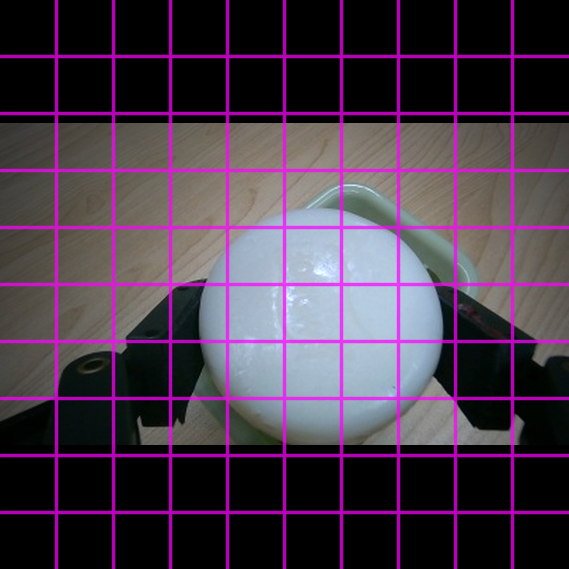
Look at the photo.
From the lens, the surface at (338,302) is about 74 mm away.
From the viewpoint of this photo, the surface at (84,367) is 64 mm away.
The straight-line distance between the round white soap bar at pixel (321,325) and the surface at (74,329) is 139 mm.
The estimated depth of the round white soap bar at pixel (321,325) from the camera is 72 mm.
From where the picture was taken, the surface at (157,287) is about 160 mm away.
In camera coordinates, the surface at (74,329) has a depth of 150 mm.
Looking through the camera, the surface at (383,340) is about 71 mm away.
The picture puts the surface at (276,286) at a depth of 76 mm.
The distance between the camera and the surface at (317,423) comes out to 65 mm.
